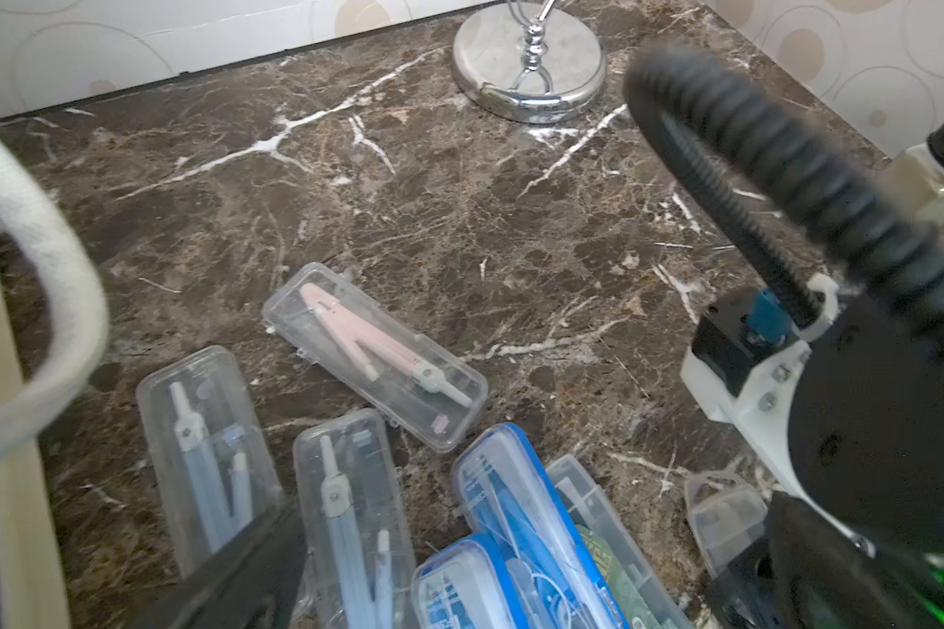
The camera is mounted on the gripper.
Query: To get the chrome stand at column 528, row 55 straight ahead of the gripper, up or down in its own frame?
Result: up
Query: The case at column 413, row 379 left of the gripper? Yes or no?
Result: yes
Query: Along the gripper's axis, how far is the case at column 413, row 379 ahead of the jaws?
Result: 0.148 m
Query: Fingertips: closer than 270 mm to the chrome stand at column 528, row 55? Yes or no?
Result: no
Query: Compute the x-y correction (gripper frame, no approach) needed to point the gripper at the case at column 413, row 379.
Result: 0.070 m to the left, 0.089 m down
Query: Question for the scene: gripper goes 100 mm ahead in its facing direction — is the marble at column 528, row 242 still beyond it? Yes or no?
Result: yes
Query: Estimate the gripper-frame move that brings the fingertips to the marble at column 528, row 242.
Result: 0.004 m to the left, 0.053 m down, 0.248 m forward
